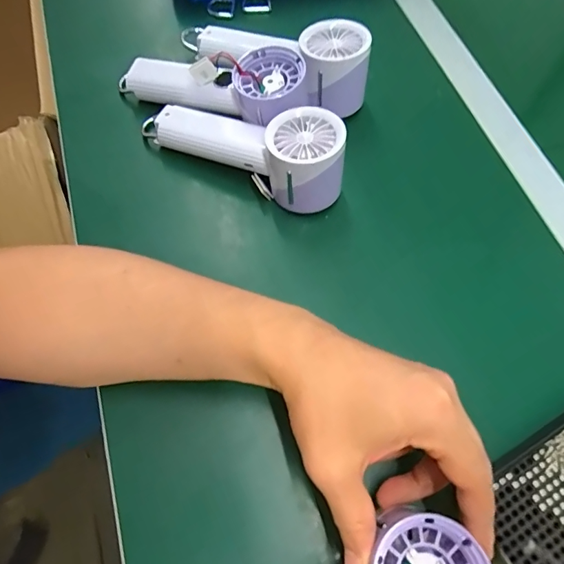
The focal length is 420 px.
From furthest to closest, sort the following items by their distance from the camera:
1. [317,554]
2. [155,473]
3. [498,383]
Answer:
[498,383]
[155,473]
[317,554]

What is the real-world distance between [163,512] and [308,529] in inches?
3.97

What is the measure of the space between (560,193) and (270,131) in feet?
0.869

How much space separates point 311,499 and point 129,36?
100.7 centimetres

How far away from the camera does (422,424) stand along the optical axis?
0.211 meters

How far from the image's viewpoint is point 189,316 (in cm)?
25.6

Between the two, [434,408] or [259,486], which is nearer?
[434,408]

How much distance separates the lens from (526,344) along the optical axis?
34.5 cm

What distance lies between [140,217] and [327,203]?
0.172m

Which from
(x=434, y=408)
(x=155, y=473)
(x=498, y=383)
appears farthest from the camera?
(x=498, y=383)

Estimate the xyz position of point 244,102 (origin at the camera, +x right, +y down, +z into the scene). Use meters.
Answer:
(-0.032, -0.155, 0.365)

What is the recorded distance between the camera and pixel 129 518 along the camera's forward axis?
290 mm

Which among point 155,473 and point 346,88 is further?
point 346,88

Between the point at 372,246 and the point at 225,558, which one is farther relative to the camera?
the point at 372,246

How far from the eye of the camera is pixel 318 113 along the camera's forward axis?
0.340 meters

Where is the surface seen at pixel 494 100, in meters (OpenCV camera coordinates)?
(0.214, -0.182, 0.432)

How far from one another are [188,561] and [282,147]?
0.991 feet

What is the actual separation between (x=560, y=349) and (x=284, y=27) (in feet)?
1.439

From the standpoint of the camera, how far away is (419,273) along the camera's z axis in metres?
0.368

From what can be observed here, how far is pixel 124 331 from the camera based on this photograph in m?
0.251

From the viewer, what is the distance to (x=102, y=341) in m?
0.254

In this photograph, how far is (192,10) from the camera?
0.492 m

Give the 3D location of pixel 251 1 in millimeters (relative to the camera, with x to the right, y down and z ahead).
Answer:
(-35, -318, 478)
